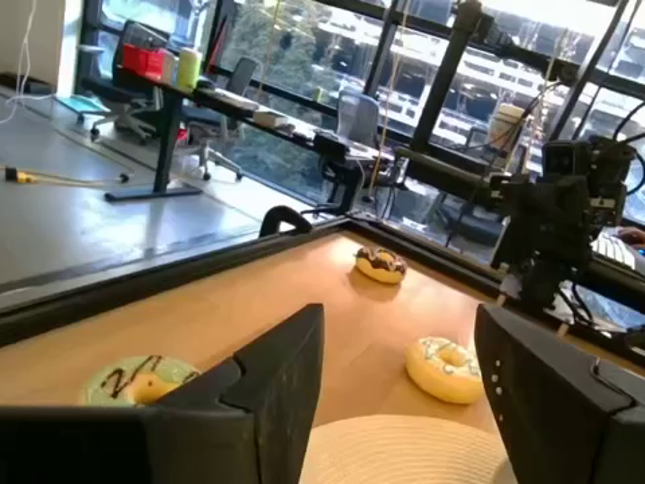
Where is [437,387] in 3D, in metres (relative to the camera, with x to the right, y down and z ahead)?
(0.112, 0.142, 0.412)

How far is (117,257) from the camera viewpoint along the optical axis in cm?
206.1

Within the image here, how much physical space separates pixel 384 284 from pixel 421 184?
2.329 feet

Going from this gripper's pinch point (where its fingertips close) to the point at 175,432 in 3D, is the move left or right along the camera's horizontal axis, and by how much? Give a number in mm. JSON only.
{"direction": "left", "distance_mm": 34}

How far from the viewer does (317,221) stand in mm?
797

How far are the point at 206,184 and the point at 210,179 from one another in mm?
128

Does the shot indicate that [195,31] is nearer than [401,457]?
No

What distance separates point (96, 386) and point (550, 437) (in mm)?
280

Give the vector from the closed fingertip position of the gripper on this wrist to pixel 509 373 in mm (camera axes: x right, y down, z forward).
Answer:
(19, 8, -20)

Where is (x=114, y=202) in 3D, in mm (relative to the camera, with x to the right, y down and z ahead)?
(-1177, -226, 2599)

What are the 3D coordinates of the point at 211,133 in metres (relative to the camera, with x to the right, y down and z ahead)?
(-0.752, -0.742, 3.072)

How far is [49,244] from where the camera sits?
79.06 inches

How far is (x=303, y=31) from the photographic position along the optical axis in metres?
3.007

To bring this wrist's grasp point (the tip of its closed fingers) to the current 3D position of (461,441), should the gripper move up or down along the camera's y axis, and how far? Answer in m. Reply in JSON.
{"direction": "down", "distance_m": 0.151}

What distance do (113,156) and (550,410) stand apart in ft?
11.784

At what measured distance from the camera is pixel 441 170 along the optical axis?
1.127 metres

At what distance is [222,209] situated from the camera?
9.752ft

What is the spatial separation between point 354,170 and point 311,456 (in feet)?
5.945

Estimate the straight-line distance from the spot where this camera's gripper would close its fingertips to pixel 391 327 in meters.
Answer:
0.427

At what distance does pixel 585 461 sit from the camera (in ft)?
0.215

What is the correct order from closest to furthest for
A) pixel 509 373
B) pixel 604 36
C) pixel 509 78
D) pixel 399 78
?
pixel 509 373, pixel 604 36, pixel 509 78, pixel 399 78

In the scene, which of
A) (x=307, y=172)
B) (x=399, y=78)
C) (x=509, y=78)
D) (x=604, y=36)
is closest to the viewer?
(x=604, y=36)

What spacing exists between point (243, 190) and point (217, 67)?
88.3 cm

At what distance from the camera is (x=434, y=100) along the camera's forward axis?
1.088 metres

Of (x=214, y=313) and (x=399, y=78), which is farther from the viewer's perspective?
(x=399, y=78)

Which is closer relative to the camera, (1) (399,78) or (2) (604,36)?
(2) (604,36)

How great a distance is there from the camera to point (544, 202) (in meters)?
0.528
